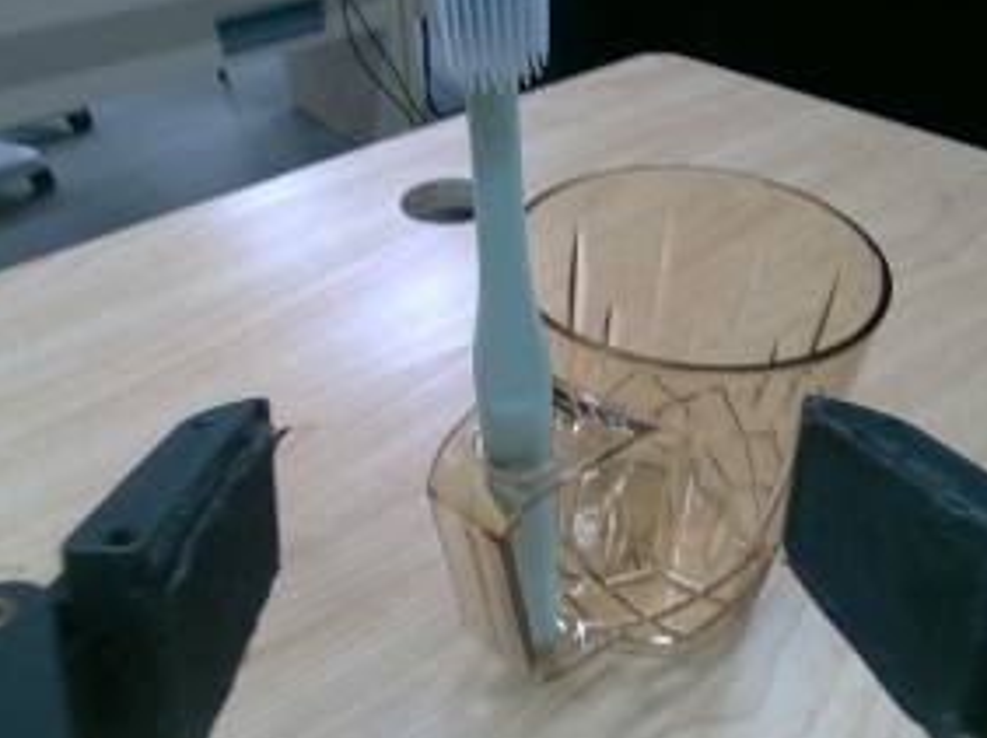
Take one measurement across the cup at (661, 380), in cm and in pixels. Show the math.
Physical size ≈ 12.7 cm
Edge pixels: (552, 674), (738, 177)
Size in the image = sqrt((738 - 552)^2 + (674 - 177)^2) = 531 px
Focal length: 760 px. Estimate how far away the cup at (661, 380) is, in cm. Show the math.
Depth = focal length * physical size / size in the image = 760 * 12.7 / 531 = 18.2 cm
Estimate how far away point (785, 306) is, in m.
0.186
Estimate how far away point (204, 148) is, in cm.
185.5
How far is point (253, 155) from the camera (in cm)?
181.8
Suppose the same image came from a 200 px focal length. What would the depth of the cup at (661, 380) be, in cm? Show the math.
Depth = focal length * physical size / size in the image = 200 * 12.7 / 531 = 4.8 cm
